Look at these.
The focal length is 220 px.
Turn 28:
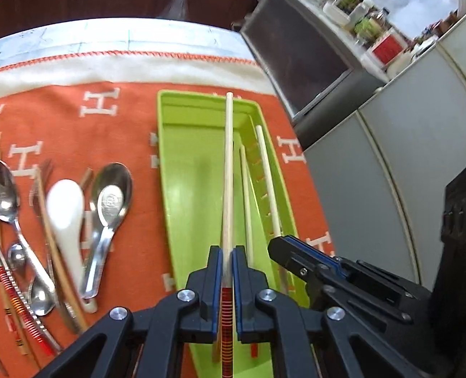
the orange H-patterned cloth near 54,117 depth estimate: 7.1 in
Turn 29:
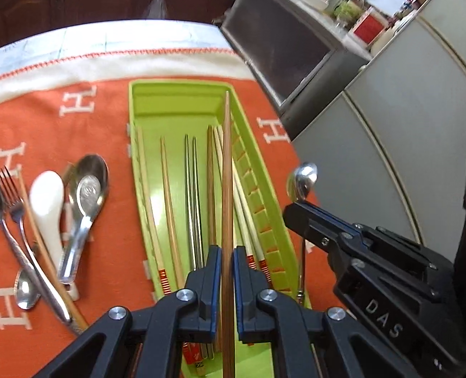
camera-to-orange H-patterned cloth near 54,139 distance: 7.0 in
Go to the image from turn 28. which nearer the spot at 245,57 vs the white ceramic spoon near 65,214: the white ceramic spoon near 65,214
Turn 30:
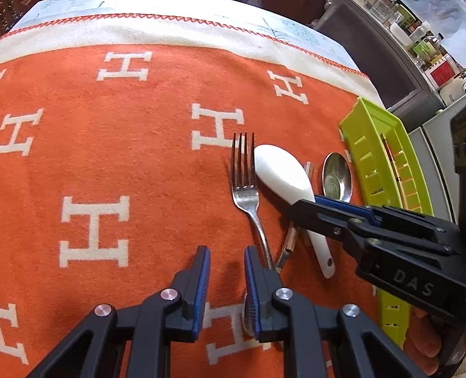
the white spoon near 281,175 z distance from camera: 6.3 in
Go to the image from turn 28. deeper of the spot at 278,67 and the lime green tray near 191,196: the spot at 278,67
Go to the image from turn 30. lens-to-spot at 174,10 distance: 8.9 in
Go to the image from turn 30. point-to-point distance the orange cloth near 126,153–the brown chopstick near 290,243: 5.2 in
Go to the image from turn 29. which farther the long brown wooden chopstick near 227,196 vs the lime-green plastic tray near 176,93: the lime-green plastic tray
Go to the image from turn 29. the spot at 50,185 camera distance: 5.8 in
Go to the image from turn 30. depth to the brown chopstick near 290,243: 6.1 in
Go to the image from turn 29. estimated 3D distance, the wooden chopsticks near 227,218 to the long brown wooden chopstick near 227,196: 0.6 in
